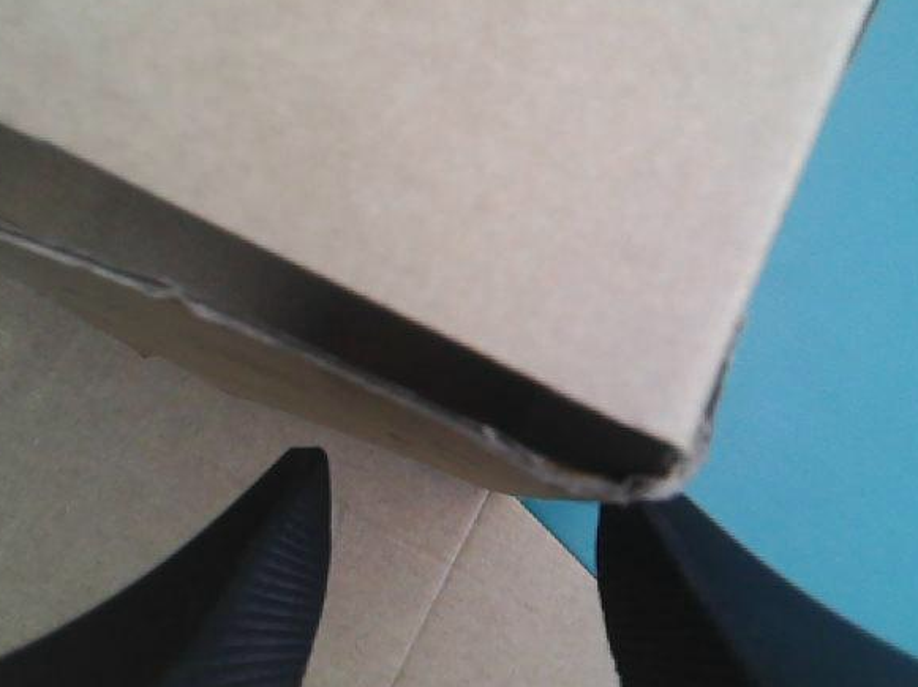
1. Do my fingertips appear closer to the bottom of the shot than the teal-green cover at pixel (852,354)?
Yes.
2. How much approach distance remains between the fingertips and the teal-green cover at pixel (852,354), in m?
I'd say 0.15 metres.
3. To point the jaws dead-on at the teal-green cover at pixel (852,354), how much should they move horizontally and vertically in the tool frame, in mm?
The gripper should go 137 millimetres right and 42 millimetres down.
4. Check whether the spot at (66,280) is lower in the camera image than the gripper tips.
No.
